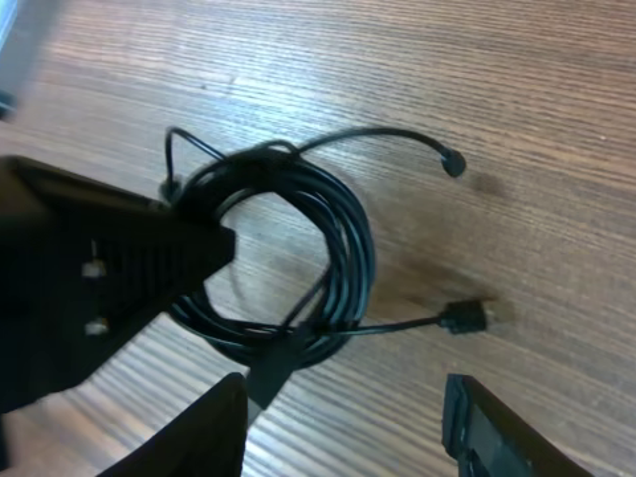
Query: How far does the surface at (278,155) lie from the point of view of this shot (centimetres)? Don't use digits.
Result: Seventeen centimetres
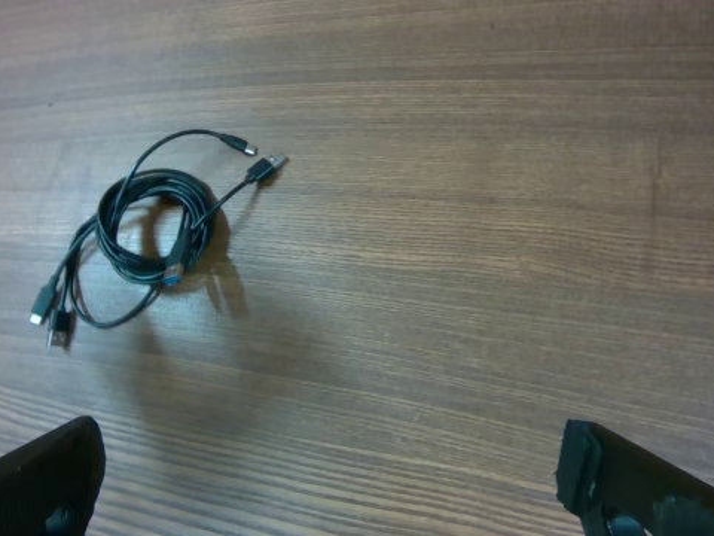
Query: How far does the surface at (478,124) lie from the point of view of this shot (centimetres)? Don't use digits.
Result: Thirty-five centimetres
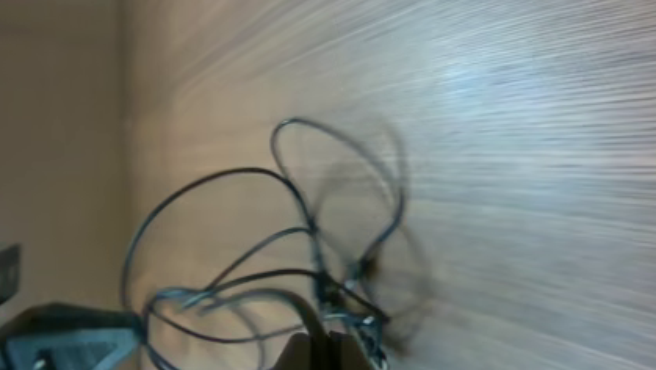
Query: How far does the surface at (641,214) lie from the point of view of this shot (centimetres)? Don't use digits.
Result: Twenty-two centimetres
